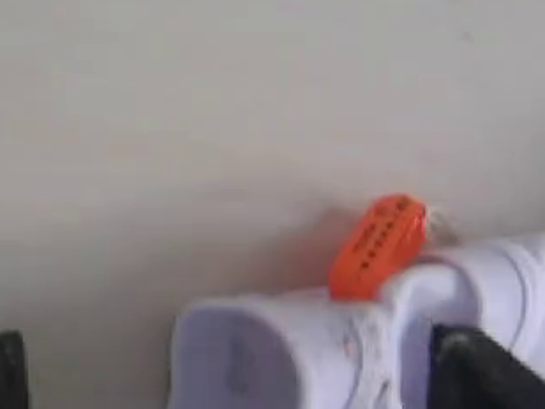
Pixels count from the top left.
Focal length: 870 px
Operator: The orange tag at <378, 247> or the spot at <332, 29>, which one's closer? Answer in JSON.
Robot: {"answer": "orange tag at <378, 247>"}
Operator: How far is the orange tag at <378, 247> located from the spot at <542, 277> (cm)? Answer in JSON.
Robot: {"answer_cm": 5.6}
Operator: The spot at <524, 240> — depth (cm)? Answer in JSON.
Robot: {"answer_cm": 26.0}
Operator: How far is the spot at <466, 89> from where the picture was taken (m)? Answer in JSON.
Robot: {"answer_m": 0.296}
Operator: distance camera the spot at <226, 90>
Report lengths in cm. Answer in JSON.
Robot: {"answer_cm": 24.3}
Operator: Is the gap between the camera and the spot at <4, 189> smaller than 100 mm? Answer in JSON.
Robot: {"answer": false}
